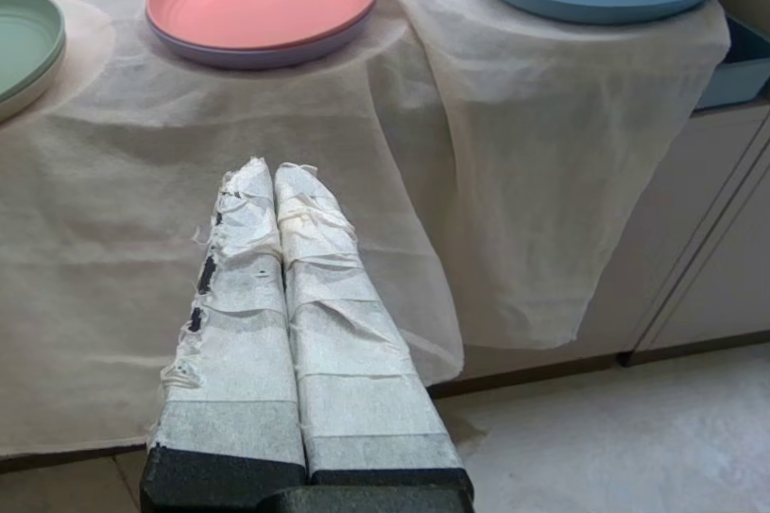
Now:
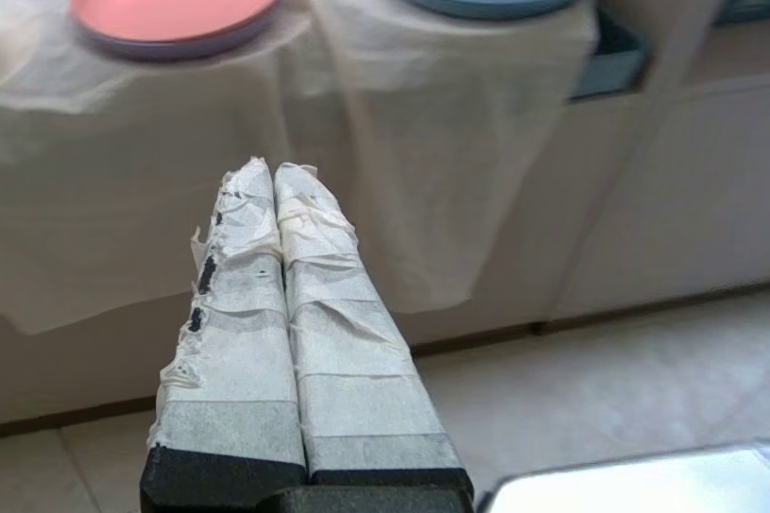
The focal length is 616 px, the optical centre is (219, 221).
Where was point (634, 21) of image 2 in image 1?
[765, 26]
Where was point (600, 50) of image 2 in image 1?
[729, 58]
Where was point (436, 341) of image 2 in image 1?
[514, 371]
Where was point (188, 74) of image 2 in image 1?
[279, 84]
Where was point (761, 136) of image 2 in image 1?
out of view
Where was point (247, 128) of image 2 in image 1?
[339, 143]
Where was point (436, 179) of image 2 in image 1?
[540, 198]
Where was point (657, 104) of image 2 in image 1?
out of view
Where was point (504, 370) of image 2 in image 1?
[591, 404]
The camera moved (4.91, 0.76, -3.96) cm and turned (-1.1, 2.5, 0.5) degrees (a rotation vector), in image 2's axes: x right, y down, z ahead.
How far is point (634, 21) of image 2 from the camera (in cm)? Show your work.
Match in image 1: (765, 26)
Lens distortion: too large to triangulate
Depth by eye ≈ 55.4 cm
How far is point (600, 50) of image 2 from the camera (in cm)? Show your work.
Match in image 1: (729, 58)
Lens distortion: too large to triangulate
Depth by eye ≈ 57.0 cm
